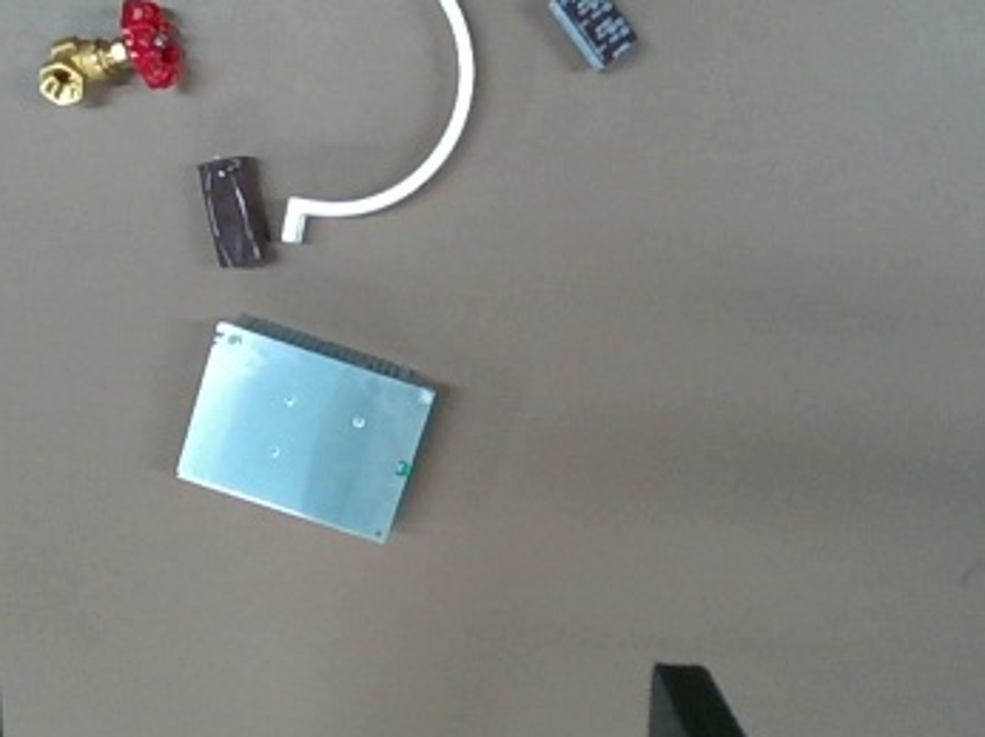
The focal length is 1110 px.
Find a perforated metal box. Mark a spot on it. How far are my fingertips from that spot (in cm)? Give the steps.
Where the fingertips would meet: at (324, 725), depth ~ 16.4 cm
Perforated metal box: at (306, 425), depth ~ 64.0 cm
Ahead = object depth - fingertip depth = 64.0 - 16.4 = 47.6 cm
Right of the fingertips ~ -4.0 cm
Down from the fingertips ~ 0.6 cm
Straight-line distance = sqrt(ahead**2 + right**2 + down**2) = sqrt(47.6**2 + (-4.0)**2 + 0.6**2) = 47.8 cm
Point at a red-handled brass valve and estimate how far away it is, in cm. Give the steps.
Pixel: (146, 46)
Edges: (50, 61), (176, 40)
Span in pixels = sqrt((176 - 50)**2 + (61 - 40)**2) = 128 px
True span ~ 7.2 cm
Distance = focal length * true span / span in pixels = 1110 * 7.2 / 128 = 62.4 cm
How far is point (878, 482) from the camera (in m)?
0.662
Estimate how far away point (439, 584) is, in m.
0.692
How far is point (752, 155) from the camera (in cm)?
63.1
